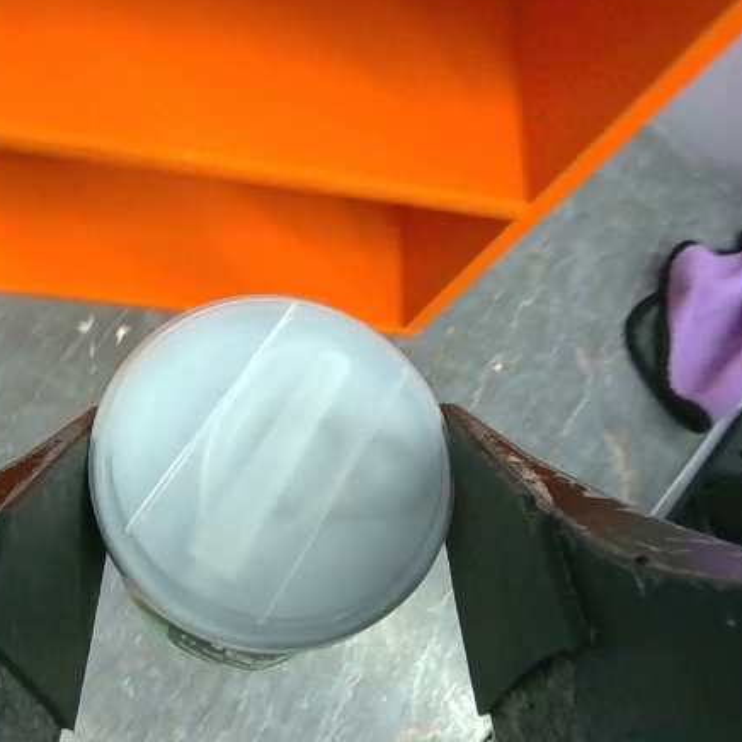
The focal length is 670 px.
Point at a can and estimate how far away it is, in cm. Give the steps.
Location: (271, 479)
Edge pixels: (102, 534), (440, 413)
Apparent span = √((440 − 102)² + (534 − 413)²) = 359 px
Actual span ≈ 6.7 cm
Depth = focal length × actual span / apparent span = 670 × 6.7 / 359 = 12.5 cm
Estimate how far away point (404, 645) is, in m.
0.420
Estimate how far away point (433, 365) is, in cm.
49.1
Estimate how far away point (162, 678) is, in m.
0.388
